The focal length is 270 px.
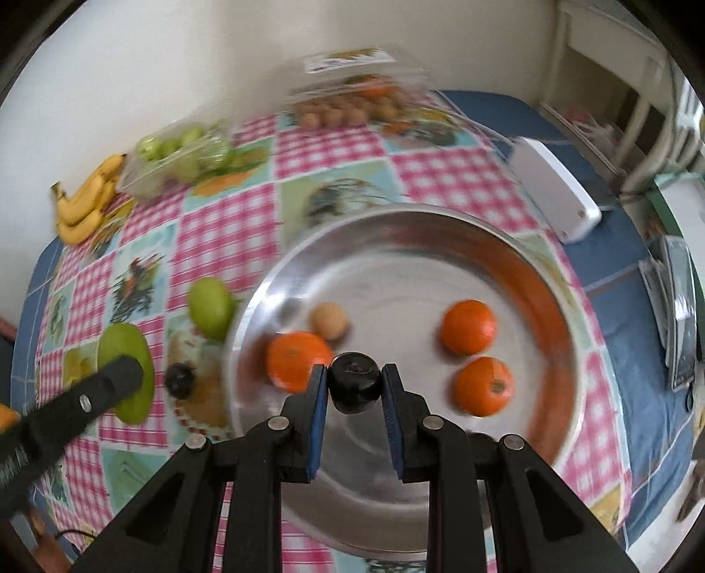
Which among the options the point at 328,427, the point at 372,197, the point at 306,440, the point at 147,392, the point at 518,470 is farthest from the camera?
the point at 372,197

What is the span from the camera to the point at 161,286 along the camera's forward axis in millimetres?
227

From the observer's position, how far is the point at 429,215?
0.605 feet

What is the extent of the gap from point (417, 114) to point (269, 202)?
0.794 feet

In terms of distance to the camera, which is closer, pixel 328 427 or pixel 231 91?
pixel 328 427

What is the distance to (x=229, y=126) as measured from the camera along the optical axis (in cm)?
25.9

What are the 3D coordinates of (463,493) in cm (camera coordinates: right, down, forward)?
(2.7, 4.6, 4.9)

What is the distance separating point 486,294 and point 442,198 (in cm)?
10.3

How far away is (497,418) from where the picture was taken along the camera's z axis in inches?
5.92

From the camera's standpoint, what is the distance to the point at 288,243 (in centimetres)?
22.6

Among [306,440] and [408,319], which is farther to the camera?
[408,319]

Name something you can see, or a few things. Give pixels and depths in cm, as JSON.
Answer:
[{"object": "dark plum", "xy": [354, 382], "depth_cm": 11.0}, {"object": "tray", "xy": [396, 238], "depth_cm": 19.8}, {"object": "small brown fruit", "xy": [329, 320], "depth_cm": 17.3}]

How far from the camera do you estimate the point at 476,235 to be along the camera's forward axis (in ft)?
0.585

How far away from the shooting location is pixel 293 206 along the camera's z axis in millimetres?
242

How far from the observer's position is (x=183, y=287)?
22.3 centimetres

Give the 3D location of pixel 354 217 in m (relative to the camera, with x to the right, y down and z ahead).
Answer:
(0.002, -0.061, 0.188)

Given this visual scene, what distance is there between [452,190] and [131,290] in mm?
362

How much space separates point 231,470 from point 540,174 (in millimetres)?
316
